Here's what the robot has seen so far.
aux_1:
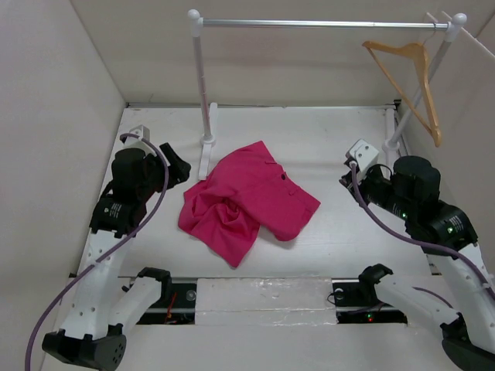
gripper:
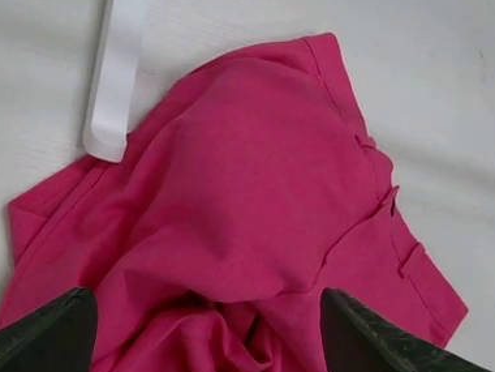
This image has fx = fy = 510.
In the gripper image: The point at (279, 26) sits 52.9 cm from the camera.
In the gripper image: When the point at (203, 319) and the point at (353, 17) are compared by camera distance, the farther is the point at (353, 17).
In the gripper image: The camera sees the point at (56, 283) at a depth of 35.0 cm.
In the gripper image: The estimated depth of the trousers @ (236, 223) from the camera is 34.6 cm.
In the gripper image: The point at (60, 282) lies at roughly 34.9 cm from the camera.
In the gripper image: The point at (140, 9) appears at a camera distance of 43.3 cm.
